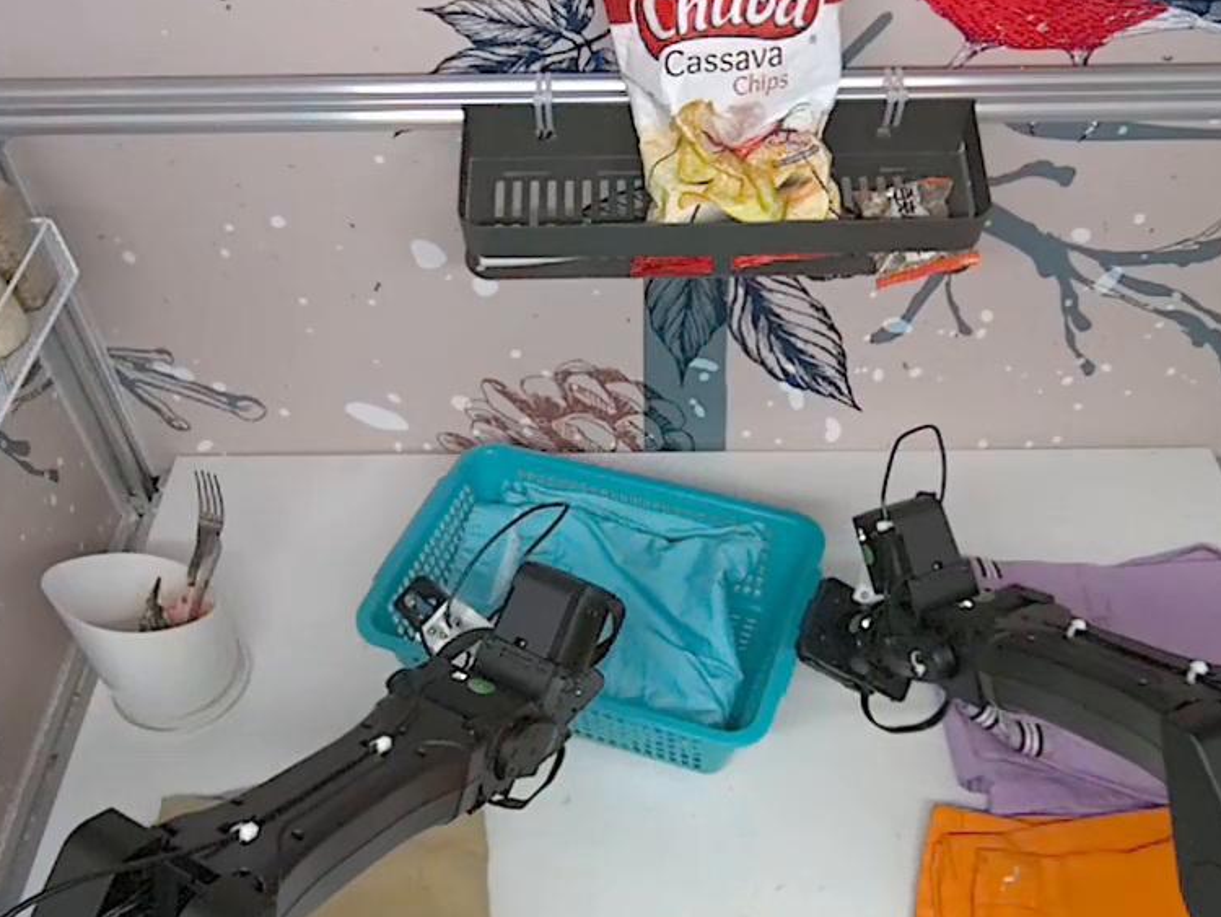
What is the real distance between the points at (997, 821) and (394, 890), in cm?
48.2
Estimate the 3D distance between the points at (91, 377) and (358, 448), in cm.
26.4
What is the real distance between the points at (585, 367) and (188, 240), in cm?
38.7
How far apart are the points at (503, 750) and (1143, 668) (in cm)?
34.9
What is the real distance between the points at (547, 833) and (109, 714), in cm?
40.8
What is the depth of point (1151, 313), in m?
1.167
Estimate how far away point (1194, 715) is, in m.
0.567
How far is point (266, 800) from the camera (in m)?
0.535
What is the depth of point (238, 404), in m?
1.224
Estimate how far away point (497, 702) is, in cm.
66.7
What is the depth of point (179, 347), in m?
1.177
